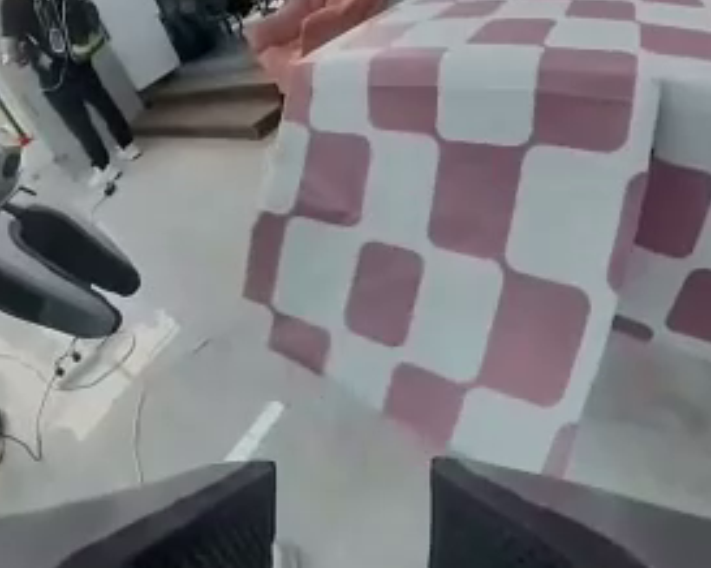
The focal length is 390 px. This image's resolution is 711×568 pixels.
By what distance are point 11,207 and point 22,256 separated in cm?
6.0

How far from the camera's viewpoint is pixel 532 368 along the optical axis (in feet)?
0.907

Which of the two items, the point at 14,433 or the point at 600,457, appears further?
the point at 14,433

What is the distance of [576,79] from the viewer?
0.224 meters

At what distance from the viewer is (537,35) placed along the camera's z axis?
0.883ft

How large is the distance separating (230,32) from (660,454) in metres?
4.696

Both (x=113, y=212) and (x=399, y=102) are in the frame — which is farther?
(x=113, y=212)

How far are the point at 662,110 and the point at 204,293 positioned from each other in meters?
1.429

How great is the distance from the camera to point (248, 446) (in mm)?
952

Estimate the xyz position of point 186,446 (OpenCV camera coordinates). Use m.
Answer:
(-0.459, 0.446, 0.989)

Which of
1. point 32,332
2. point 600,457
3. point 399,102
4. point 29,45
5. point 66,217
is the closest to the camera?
point 66,217

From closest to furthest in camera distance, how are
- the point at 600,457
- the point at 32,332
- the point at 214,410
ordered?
the point at 600,457
the point at 214,410
the point at 32,332

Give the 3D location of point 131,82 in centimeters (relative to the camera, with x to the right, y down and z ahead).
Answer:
(-195.9, -174.9, 292.9)

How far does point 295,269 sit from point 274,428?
0.721 metres

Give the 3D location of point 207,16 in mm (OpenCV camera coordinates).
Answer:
(-1513, -2702, 3384)

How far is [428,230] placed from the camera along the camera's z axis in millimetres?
311

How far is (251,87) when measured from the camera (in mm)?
2340

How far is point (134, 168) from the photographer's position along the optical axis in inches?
99.13

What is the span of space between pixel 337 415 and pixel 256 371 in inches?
11.49

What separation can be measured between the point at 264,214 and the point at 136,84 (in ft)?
11.765

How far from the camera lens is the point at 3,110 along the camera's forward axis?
8.233ft

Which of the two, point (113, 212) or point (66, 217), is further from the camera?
point (113, 212)

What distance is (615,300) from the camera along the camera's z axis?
24.3 centimetres
